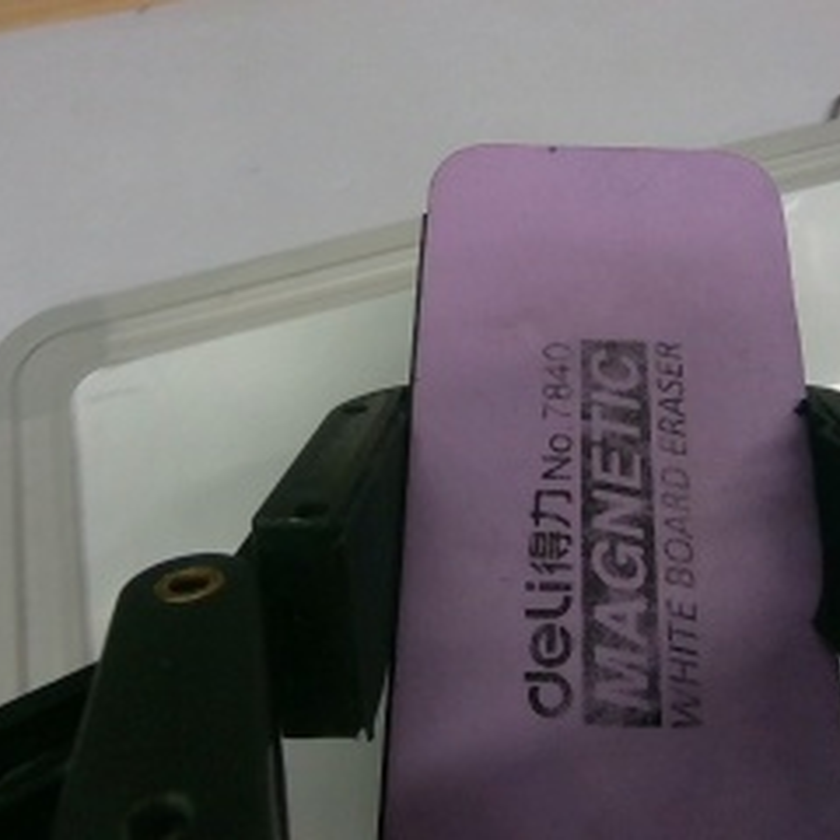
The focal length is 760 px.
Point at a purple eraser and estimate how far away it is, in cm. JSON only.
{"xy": [617, 684], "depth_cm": 7.5}
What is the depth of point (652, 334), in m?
0.09
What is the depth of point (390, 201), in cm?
18.8
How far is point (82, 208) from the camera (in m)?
0.19
